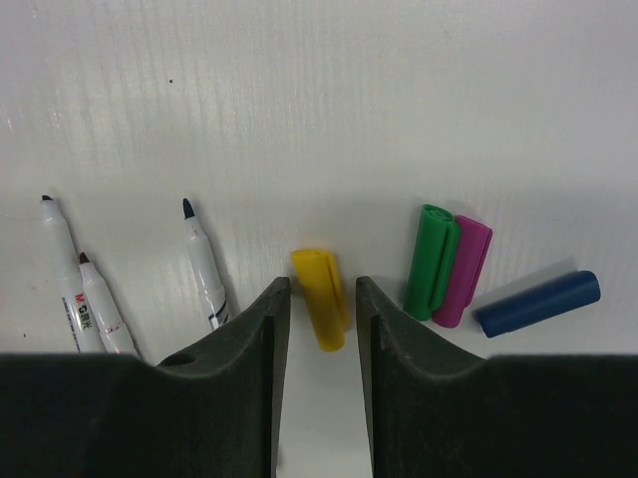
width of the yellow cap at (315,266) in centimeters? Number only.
1.4

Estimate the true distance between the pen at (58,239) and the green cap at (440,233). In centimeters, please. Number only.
14.1

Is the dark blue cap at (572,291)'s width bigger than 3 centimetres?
nope

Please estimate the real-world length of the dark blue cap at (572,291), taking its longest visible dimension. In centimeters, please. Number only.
4.2

